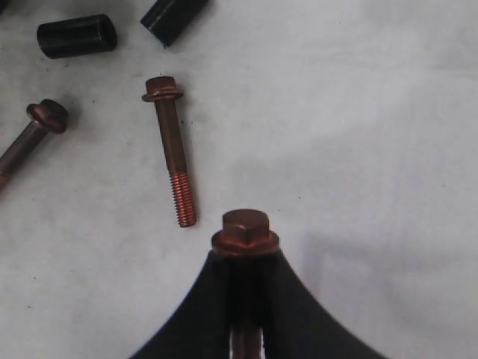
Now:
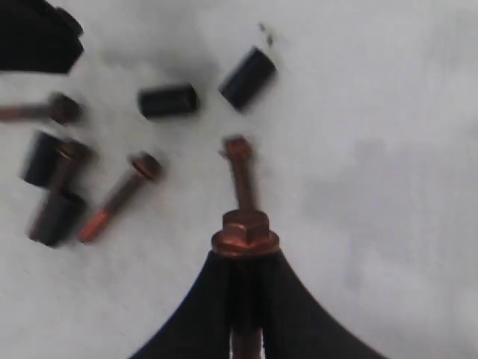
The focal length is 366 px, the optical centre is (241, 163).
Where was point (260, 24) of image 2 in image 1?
out of view
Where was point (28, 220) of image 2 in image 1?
out of view
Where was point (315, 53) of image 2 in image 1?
out of view
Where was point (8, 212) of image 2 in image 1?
out of view
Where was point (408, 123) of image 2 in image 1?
out of view
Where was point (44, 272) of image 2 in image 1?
out of view
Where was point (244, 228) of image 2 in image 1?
moved
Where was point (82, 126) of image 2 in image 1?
out of view
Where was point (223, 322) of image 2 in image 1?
on the gripper
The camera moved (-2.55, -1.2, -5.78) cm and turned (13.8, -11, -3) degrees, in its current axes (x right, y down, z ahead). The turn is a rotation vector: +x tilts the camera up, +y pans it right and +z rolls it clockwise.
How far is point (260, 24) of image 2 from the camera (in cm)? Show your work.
Match in image 1: out of view, so can't triangulate
Estimated depth ≈ 27.1 cm
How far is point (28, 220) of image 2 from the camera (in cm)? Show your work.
Match in image 1: out of view, so can't triangulate
Estimated depth ≈ 31.5 cm
